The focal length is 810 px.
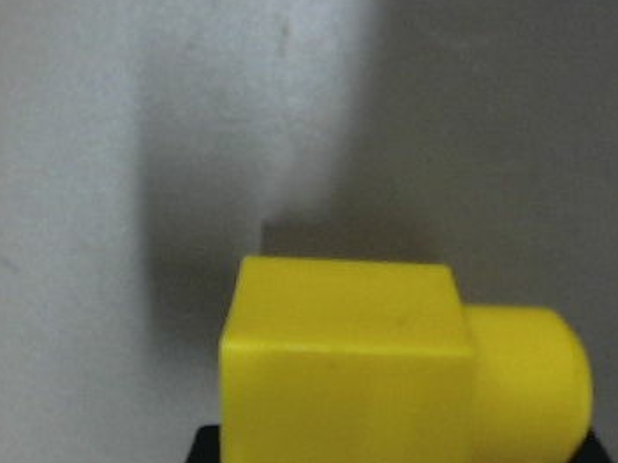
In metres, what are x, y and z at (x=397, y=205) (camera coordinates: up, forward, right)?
(0.006, 0.175, 0.019)

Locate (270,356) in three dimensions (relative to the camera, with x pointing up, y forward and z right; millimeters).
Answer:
(-19, 128, -6)

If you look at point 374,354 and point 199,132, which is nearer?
point 374,354

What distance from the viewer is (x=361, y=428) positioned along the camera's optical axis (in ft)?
0.43

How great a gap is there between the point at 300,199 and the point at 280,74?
0.091 feet

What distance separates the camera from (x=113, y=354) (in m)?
0.19

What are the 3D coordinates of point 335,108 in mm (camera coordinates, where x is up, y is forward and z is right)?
(26, 170, 6)

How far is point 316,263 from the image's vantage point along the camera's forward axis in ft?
0.50

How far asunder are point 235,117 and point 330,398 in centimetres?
6.9

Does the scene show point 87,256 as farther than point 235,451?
Yes

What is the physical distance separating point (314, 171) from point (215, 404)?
0.201 feet

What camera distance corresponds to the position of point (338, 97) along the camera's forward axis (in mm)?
169

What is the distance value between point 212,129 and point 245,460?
0.07 meters

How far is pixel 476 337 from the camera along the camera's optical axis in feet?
0.46

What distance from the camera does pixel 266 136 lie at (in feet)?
0.57

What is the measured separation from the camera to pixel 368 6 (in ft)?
0.53

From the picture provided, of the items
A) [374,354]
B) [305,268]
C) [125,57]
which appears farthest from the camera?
[125,57]

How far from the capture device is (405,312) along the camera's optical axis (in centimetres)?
13.7

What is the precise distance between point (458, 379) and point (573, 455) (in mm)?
31

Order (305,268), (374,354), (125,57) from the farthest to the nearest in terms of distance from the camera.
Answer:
1. (125,57)
2. (305,268)
3. (374,354)

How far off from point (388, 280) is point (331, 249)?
0.117ft

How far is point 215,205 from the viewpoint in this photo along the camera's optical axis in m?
0.18

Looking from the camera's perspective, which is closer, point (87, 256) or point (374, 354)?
point (374, 354)
